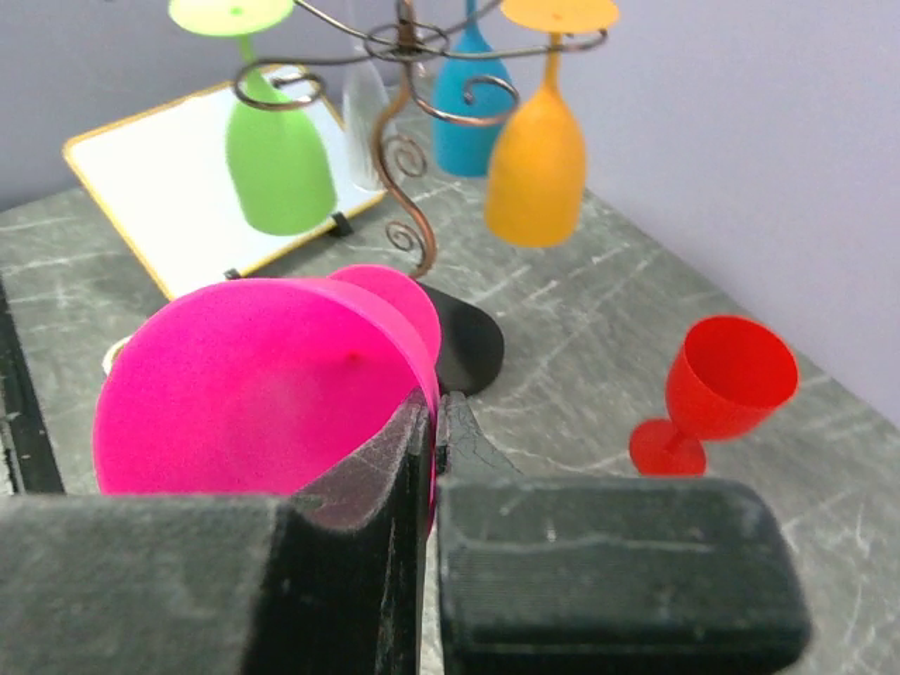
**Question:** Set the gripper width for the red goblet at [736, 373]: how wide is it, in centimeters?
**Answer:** 7 centimeters

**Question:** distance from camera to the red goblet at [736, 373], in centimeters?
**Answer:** 45 centimeters

